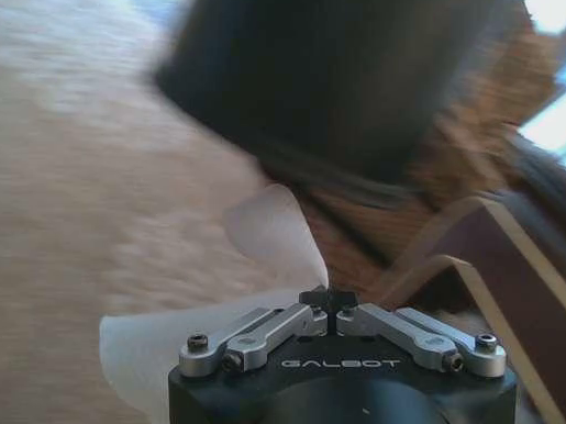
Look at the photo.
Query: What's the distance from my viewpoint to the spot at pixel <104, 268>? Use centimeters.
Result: 54.9 cm
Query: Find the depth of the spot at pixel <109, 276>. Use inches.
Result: 21.6 in
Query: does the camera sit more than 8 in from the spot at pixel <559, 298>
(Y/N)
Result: Y
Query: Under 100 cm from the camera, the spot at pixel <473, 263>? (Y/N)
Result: Y
